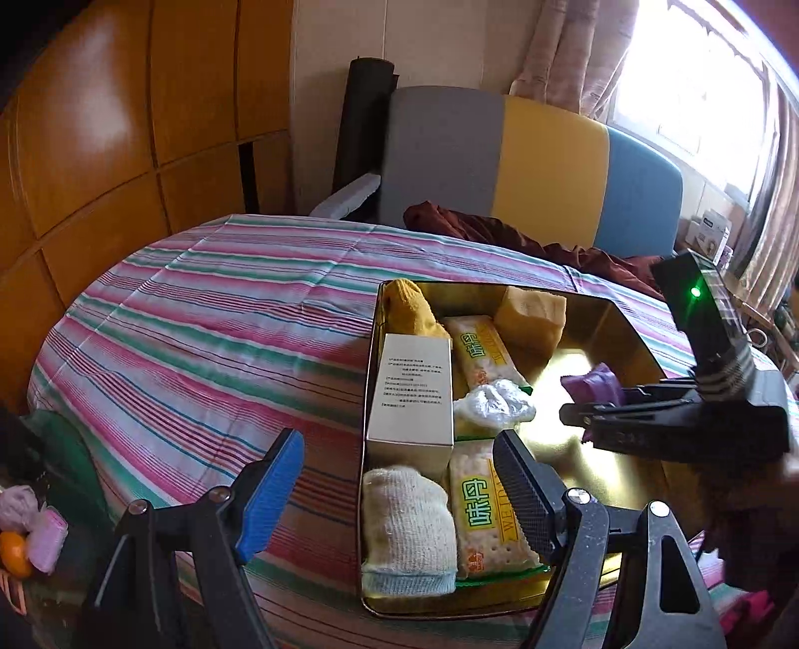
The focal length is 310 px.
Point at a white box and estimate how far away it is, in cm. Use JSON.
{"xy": [409, 431], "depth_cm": 17.0}
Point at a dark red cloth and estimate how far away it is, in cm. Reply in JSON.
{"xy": [425, 217], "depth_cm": 54.0}
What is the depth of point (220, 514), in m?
0.062
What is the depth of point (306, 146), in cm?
111.2
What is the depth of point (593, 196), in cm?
76.9
